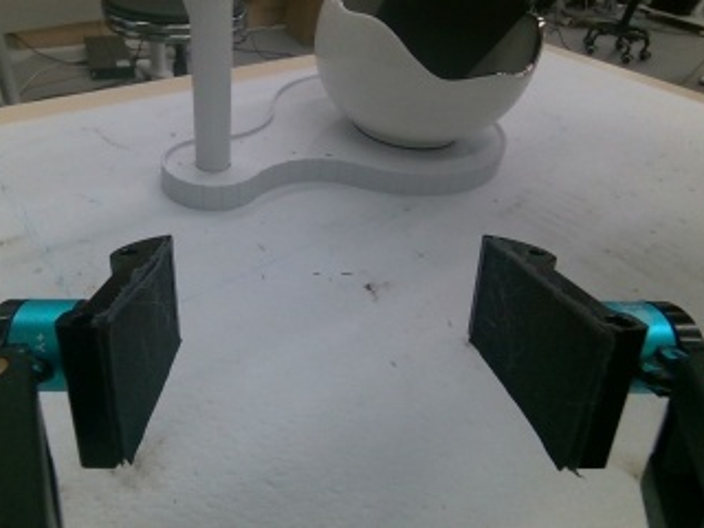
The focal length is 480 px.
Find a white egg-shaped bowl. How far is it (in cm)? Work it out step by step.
Pixel: (414, 108)
Edge pixels: (317, 67), (526, 85)
Span in the image = sqrt((526 - 317)^2 + (85 - 67)^2) = 210 px
Real span: about 12.1 cm
Depth = focal length * real span / span in the image = 480 * 12.1 / 210 = 27.7 cm
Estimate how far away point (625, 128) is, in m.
0.407
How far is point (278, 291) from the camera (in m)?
0.221
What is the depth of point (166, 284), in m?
0.103
